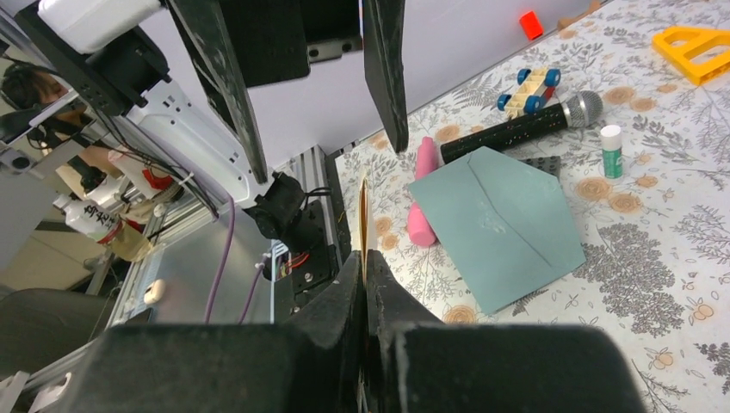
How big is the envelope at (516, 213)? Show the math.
Real size: about 16.0 cm
Edge pixels: (446, 251), (561, 190)
Size in pixels = sqrt((561 - 446)^2 + (251 - 190)^2) = 130 px
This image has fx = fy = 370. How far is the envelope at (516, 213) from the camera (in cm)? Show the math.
Depth = focal length * real size / size in pixels = 370 * 16.0 / 130 = 45.5 cm
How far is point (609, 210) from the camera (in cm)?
43.9
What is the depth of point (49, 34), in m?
0.371
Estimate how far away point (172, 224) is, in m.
1.003
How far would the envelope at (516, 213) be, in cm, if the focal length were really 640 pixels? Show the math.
Depth = focal length * real size / size in pixels = 640 * 16.0 / 130 = 78.8 cm
